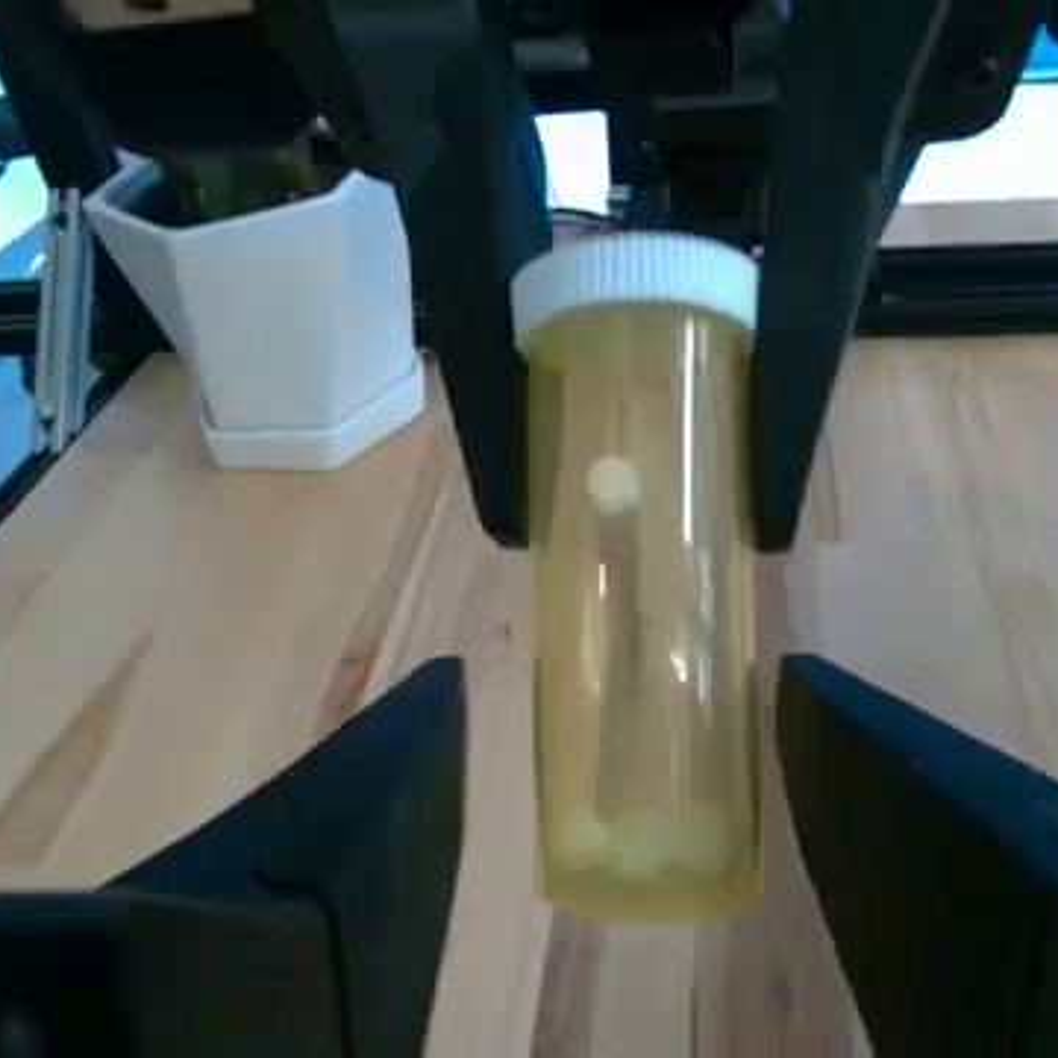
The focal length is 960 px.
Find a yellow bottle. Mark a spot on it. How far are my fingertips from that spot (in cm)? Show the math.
Where the fingertips would meet: pixel (639, 692), depth ≈ 10.9 cm
Yellow bottle: pixel (636, 298), depth ≈ 10.1 cm
Forward = object depth - fingertip depth = 10.1 - 10.9 = -0.8 cm
Right of the fingertips ≈ -0.1 cm
Down from the fingertips ≈ -4.3 cm
Total distance = √(forward² + right² + down²) = √((-0.8)² + (-0.1)² + (-4.3)²) = 4.4 cm
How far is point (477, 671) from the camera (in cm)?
37.6
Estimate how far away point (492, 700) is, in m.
0.364
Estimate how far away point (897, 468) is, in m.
0.444
